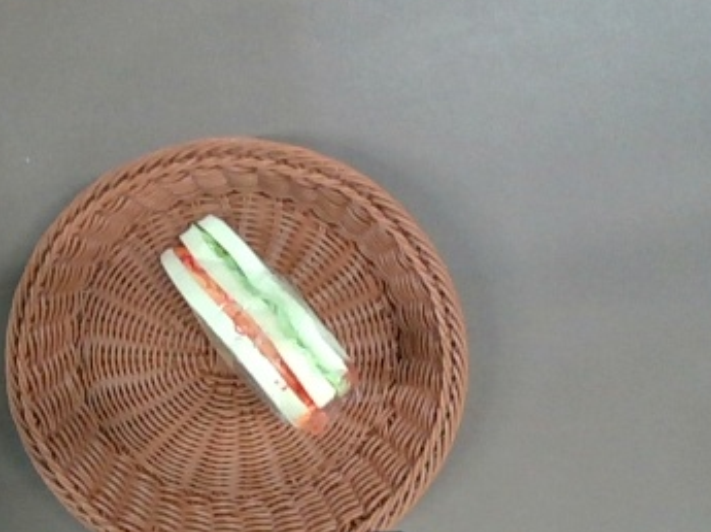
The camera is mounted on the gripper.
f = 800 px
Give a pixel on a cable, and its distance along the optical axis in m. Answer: The camera can't see the cable from here.
Locate the basket with one point. Answer: (114, 392)
Identify whichever of the surface at (83, 13) and the surface at (707, 376) lies farther from the camera. Answer: Out of the surface at (83, 13) and the surface at (707, 376), the one further from the camera is the surface at (707, 376).
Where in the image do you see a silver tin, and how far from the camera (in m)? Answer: I can't tell, because I don't see any silver tin.
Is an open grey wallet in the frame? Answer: No
